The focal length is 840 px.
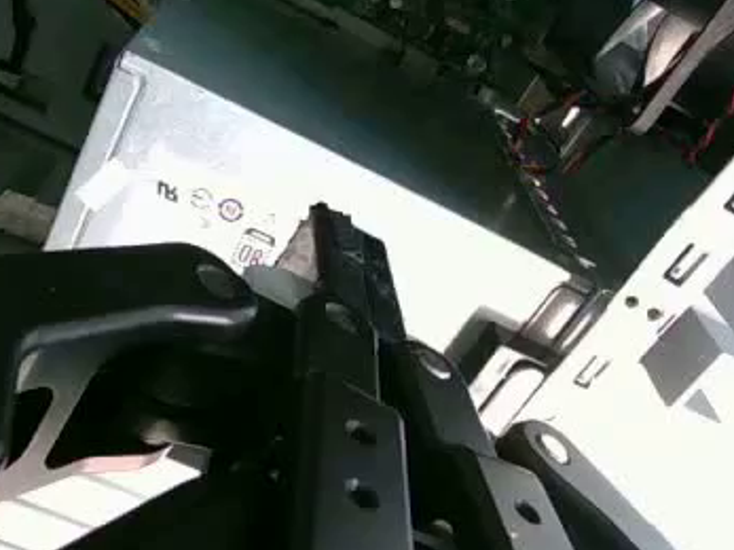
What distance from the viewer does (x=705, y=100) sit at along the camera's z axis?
21.2 centimetres

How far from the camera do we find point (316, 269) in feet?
0.476

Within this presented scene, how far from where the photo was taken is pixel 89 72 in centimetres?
34.8

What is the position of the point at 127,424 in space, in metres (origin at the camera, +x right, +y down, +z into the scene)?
(-0.033, 0.020, 0.112)

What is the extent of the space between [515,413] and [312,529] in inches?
6.81

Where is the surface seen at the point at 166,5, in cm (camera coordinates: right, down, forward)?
(-6.0, -8.1, 24.9)

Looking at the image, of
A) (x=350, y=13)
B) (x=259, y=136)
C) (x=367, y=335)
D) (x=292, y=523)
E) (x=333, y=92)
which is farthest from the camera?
(x=350, y=13)

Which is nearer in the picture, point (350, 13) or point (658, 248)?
point (658, 248)

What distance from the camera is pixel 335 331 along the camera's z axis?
0.121 meters

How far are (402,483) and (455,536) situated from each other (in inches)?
0.51

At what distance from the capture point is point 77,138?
362 millimetres

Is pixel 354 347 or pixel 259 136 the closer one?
pixel 354 347

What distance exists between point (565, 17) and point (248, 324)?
20.8 centimetres

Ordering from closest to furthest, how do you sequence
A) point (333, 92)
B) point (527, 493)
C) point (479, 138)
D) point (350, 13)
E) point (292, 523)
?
point (292, 523) < point (527, 493) < point (333, 92) < point (479, 138) < point (350, 13)

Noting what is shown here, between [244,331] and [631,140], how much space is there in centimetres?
18.3

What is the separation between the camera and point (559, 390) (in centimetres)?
23.7

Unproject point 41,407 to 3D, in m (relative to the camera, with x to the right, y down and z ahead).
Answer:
(-0.038, 0.015, 0.094)

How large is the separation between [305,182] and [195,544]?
147 mm

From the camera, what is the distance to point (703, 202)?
211 millimetres

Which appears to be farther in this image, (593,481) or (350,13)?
(350,13)

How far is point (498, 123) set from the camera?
1.135ft

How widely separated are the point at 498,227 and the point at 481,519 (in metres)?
0.147

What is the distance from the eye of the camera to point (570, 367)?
0.766ft
